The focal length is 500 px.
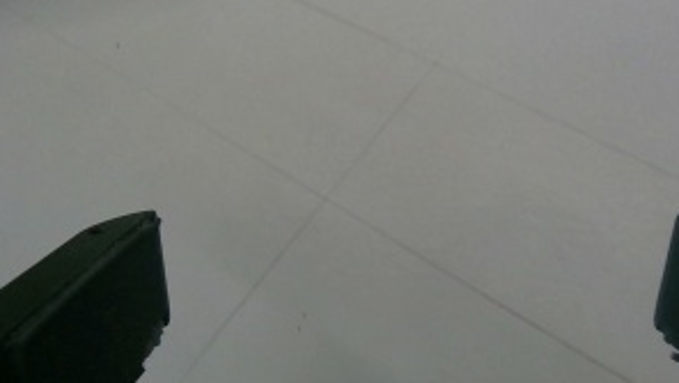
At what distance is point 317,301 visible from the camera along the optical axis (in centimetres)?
19.7

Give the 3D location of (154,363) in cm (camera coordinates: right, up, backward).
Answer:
(-6.9, -6.5, -18.9)

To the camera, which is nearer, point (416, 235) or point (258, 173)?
point (416, 235)

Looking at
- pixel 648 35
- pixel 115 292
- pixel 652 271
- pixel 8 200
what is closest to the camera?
pixel 115 292

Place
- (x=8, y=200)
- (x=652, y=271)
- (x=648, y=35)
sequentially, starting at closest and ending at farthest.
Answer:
(x=652, y=271) → (x=8, y=200) → (x=648, y=35)

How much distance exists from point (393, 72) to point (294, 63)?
51mm

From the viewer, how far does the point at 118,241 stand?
3.06 inches

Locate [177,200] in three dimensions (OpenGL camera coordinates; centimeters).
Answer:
(-7.1, -0.4, -22.3)

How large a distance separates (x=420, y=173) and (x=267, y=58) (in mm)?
103

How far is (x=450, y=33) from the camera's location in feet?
0.854

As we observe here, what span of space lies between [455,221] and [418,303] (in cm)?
3.9

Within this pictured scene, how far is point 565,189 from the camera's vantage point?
21.3cm

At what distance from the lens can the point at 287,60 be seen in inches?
10.17

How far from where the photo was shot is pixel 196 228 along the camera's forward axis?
21.6 centimetres

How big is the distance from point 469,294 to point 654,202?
3.65 inches

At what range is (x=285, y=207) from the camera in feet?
0.715

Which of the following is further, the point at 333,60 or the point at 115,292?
the point at 333,60

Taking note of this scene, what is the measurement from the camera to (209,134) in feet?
0.786

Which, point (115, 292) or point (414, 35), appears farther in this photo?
point (414, 35)

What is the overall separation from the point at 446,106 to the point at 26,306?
0.672 feet

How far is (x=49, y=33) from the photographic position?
0.280 metres

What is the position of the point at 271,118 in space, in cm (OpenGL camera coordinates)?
(-3.2, 3.5, -24.2)

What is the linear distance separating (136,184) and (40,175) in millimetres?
47
